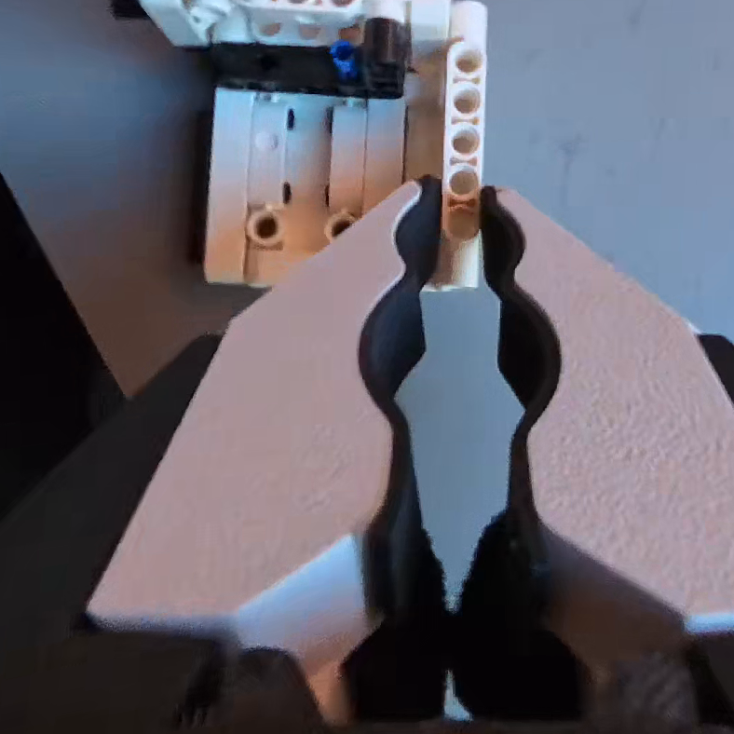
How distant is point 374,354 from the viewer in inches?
3.83

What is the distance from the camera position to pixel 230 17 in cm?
14.0

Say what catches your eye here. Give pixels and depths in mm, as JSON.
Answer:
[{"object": "black bar", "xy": [301, 67], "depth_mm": 148}]

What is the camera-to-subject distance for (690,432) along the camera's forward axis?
0.079 metres

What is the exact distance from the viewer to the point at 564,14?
158 mm

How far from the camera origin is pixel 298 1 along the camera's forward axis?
0.136 metres

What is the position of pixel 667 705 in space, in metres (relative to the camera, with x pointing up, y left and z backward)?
(-0.025, -0.023, -0.058)

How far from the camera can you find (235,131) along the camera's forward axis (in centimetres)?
15.7

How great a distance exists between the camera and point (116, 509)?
8.0cm

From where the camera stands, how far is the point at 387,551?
0.245 ft
